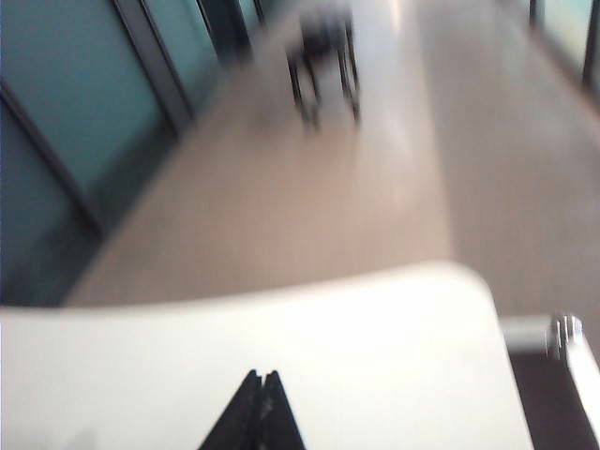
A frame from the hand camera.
Determine whether pixel (200,375) is positioned at a distance of less than 600 mm from the camera. True or false?

True

Determine whether pixel (176,360) is positioned at a distance of less than 800 mm from the camera. True or false?

True

Determine whether pixel (587,17) is positioned at a distance of less than 880 mm from the camera. True or false?

False

Determine whether pixel (395,41) is positioned at a distance of less than 2000 mm from the camera. True or false?

False

Determine whether pixel (102,173) is positioned at a distance of less than 4000 mm from the camera. True or false?

True

Determine whether pixel (410,357) is positioned at a distance of less than 200 mm from the camera. True or false?

False

Find the depth of pixel (59,345). Give it in mm. Number only.

513

